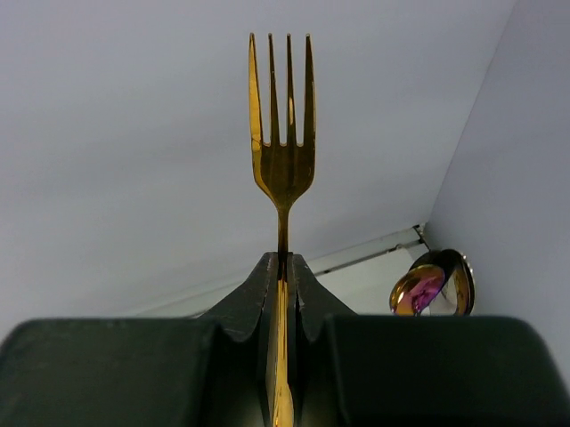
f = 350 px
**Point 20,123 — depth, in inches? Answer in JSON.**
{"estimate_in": 9.4}

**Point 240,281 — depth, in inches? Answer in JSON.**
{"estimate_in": 18.8}

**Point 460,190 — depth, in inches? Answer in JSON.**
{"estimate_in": 16.6}

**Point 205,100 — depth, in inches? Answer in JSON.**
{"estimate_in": 10.6}

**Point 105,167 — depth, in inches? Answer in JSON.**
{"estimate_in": 11.2}

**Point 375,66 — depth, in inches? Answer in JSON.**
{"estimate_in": 11.5}

